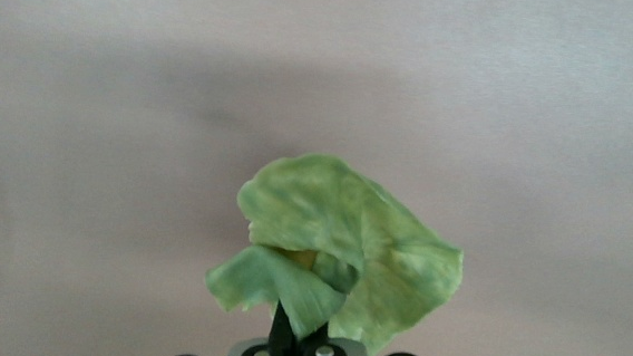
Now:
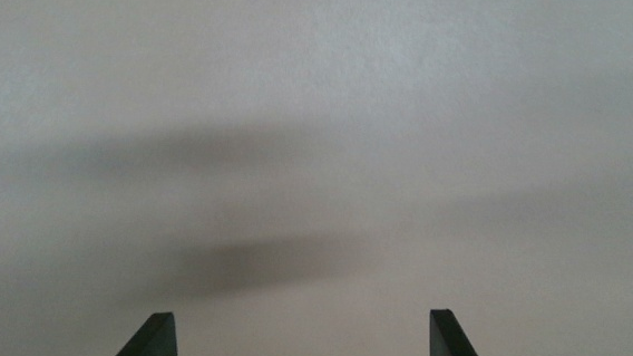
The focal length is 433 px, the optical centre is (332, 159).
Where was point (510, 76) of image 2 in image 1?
out of view
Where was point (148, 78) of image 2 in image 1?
[451, 22]
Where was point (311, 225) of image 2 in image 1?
[563, 240]
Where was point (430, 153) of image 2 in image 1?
out of view
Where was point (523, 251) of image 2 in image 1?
out of view
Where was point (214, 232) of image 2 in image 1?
[455, 213]
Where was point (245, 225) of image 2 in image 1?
[491, 217]
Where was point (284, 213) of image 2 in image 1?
[539, 218]
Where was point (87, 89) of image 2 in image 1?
[379, 15]
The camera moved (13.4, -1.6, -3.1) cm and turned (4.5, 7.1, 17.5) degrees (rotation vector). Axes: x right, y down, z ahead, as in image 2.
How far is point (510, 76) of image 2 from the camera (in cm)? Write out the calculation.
In image 1: out of view, so can't triangulate
Estimated depth ≈ 30.2 cm
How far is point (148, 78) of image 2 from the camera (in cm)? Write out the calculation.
In image 1: (451, 22)
Lens distortion: small
Corrected for the turn = (451, 22) rotated by (-4.5, -7.1, -17.5) degrees = (354, 40)
Shift in x = 354 − 148 = 206 px
Pixels from centre = 354 − 332 = 22 px
Depth = (focal length × move right − pixels from centre × move ahead) / shift = (433 × 13.4 − 22 × (-3.1)) / 206 = (5802.2 − (-68.2)) / 206 = 5870.4 / 206 = 28.5 cm
